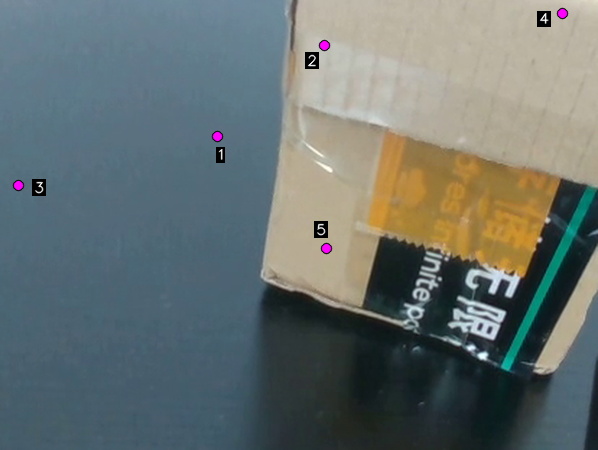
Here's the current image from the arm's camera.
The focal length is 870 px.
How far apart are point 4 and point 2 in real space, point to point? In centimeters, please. 6.1
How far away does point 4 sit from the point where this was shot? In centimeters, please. 20.6
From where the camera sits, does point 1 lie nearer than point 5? No.
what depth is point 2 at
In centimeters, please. 23.2
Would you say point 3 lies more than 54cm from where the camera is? No.
